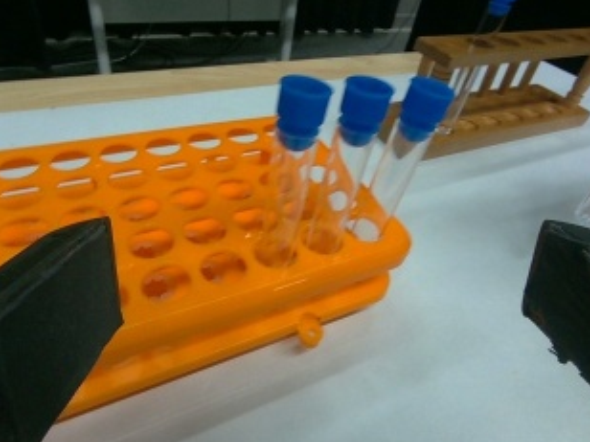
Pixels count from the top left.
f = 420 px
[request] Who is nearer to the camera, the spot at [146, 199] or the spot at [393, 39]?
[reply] The spot at [146, 199]
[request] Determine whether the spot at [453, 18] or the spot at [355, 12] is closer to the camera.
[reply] The spot at [453, 18]
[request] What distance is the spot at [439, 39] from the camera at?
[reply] 0.30m
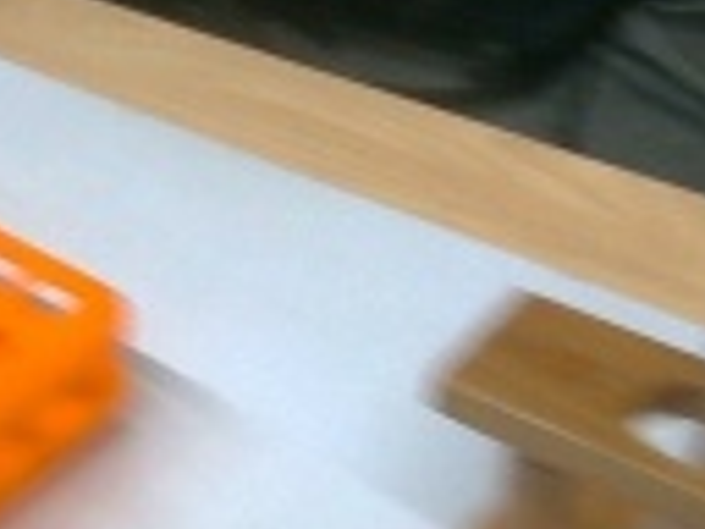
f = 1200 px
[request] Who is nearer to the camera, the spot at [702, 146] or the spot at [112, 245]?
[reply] The spot at [112, 245]
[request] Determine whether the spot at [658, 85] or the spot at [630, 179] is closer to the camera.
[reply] The spot at [630, 179]
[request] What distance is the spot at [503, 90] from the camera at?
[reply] 1.77m
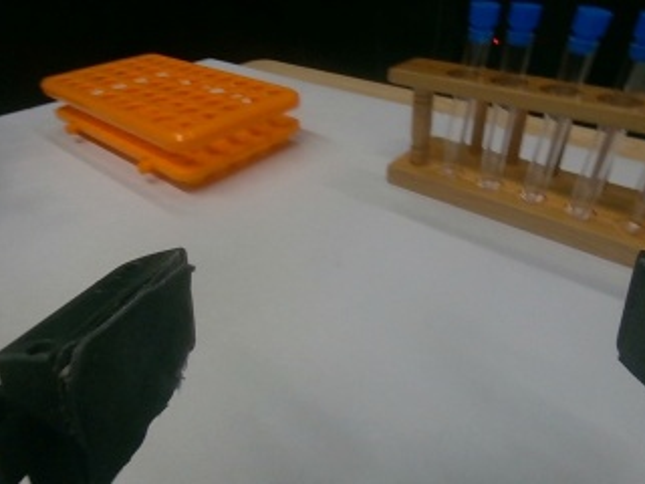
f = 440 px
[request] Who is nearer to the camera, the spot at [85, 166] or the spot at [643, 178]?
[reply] The spot at [643, 178]
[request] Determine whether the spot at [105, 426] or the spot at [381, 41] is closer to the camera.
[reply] The spot at [105, 426]
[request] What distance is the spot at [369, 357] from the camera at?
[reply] 0.20m
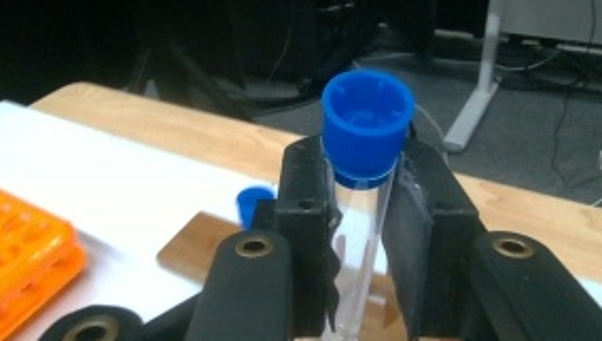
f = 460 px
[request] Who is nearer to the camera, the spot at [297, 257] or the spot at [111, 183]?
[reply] The spot at [297, 257]
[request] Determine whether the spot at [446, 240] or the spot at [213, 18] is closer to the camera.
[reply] The spot at [446, 240]
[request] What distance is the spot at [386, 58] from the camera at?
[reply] 1.97m
